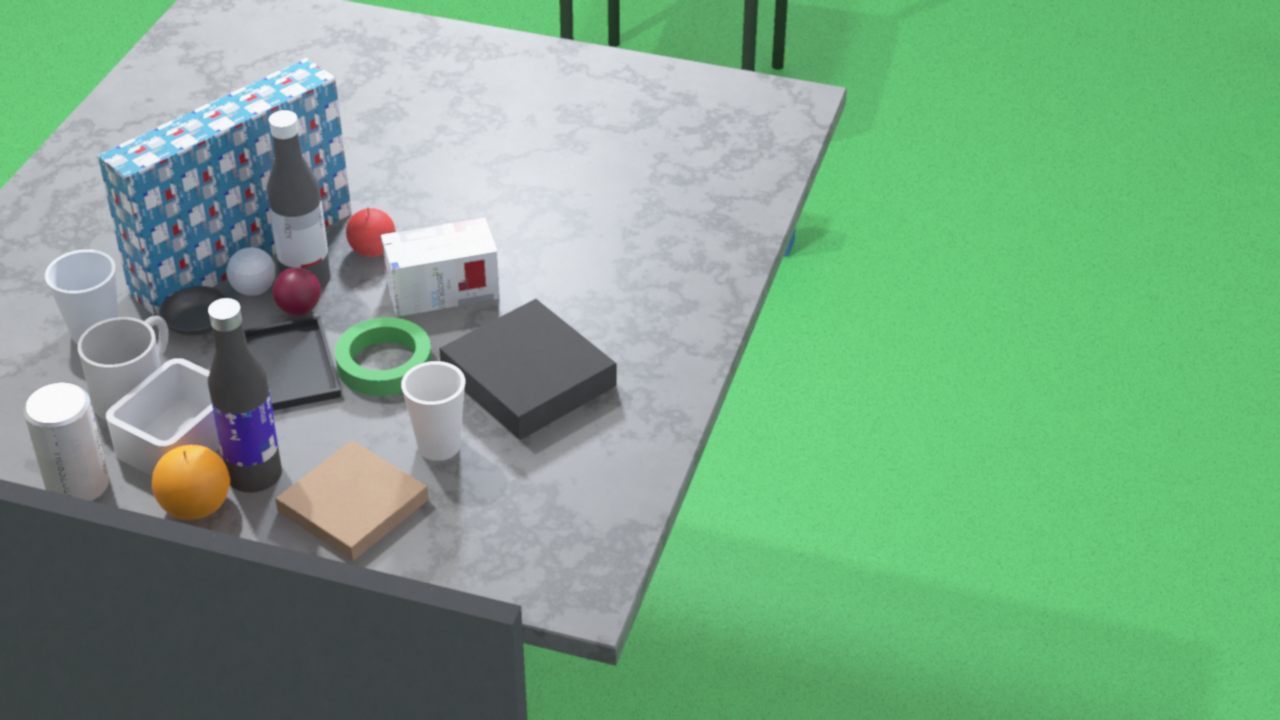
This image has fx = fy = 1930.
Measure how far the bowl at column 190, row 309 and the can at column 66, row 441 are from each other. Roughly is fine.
1 ft

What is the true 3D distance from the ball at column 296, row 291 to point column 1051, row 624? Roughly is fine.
5 ft

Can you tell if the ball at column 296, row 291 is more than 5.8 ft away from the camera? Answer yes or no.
yes

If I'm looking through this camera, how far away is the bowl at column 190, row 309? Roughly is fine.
7 ft

